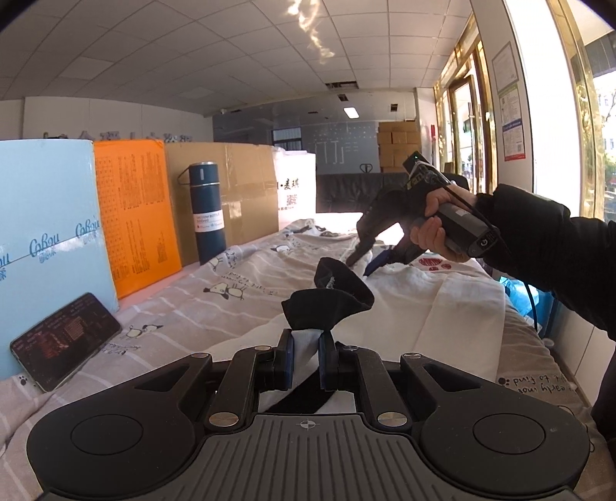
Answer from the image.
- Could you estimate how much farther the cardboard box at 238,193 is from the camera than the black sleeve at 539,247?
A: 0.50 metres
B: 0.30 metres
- A
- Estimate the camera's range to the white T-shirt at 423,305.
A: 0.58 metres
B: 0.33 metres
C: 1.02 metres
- B
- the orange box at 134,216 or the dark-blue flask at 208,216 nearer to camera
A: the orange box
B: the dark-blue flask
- A
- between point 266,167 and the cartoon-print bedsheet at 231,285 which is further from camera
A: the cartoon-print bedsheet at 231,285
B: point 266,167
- B
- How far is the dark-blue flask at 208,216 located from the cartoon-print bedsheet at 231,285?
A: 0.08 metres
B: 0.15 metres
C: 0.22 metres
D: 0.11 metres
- C
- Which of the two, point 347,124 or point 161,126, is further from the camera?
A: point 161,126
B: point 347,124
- B
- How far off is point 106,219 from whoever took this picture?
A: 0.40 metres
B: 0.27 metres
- A
